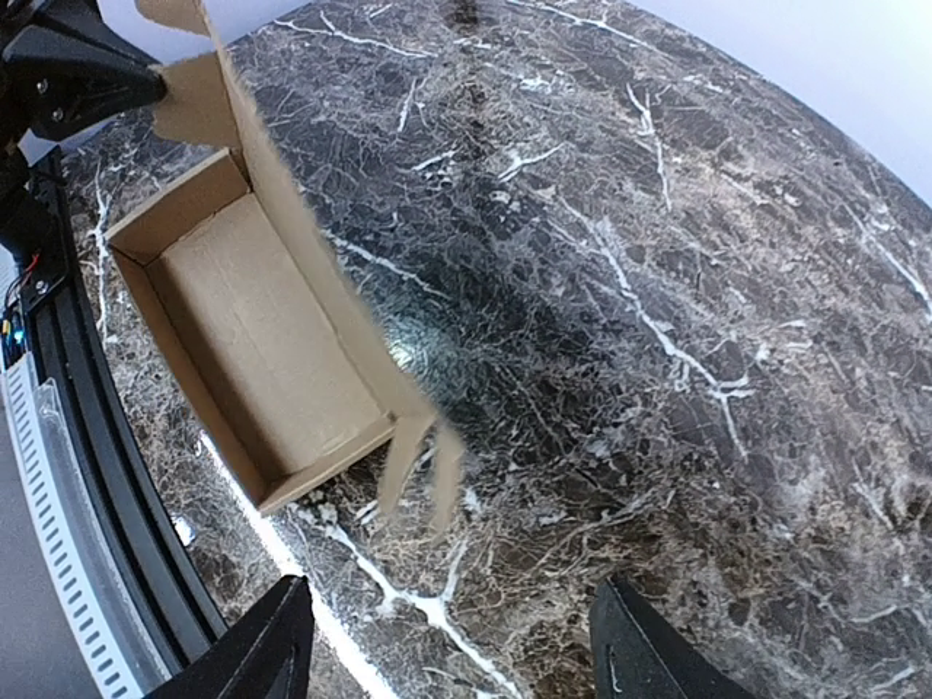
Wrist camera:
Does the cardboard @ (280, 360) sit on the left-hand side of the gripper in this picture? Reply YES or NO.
YES
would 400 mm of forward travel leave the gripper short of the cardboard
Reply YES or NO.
NO
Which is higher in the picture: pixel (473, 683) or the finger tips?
the finger tips
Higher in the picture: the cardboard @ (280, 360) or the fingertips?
the cardboard @ (280, 360)
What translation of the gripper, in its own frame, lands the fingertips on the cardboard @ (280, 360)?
105 mm to the left / 43 mm down / 196 mm forward
